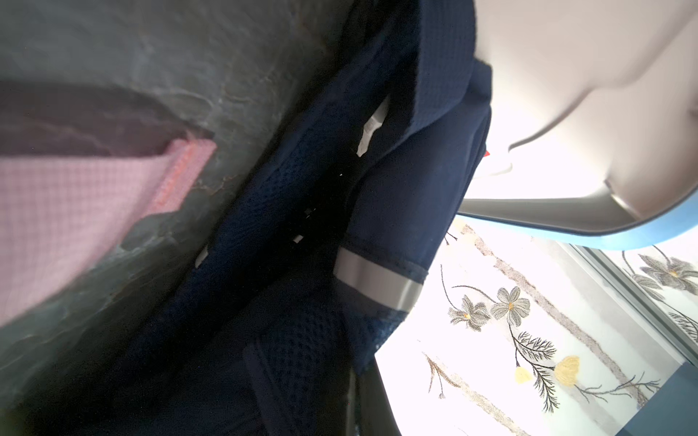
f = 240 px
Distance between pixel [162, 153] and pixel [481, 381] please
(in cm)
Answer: 78.3 cm
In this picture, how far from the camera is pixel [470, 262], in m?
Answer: 0.609 m
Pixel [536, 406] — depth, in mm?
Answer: 608 mm
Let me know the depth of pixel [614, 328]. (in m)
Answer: 0.594 m
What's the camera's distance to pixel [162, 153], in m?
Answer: 0.057 m
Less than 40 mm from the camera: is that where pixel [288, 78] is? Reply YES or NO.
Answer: NO
